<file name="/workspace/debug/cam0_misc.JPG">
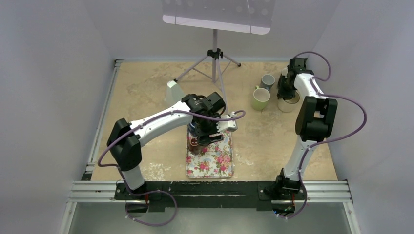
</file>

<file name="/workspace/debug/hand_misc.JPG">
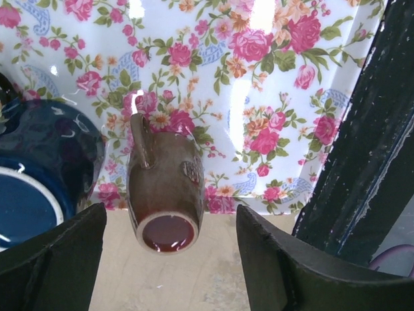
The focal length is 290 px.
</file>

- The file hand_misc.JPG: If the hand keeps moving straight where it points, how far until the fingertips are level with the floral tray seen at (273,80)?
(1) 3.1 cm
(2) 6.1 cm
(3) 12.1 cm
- 3
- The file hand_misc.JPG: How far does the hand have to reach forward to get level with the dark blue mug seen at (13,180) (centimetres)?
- 2.0 cm
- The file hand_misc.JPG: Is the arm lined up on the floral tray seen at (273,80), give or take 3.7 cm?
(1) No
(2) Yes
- 1
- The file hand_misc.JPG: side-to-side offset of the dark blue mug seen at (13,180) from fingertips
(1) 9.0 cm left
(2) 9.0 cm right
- 1
